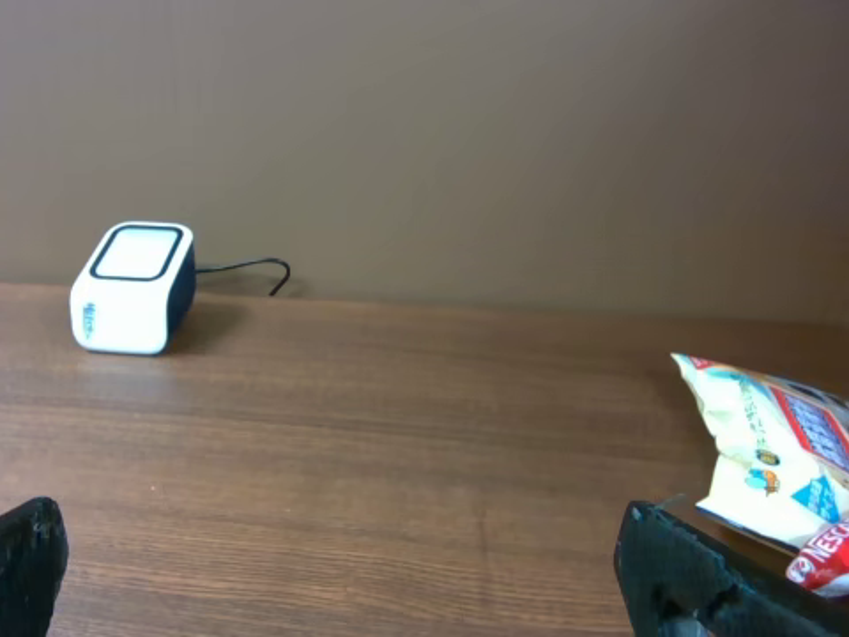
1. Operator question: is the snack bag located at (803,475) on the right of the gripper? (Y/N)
Y
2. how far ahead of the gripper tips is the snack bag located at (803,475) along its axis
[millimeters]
Looks like 192 millimeters.
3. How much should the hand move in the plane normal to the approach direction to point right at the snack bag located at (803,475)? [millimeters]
It's 267 millimeters right and 149 millimeters down in the gripper's frame.
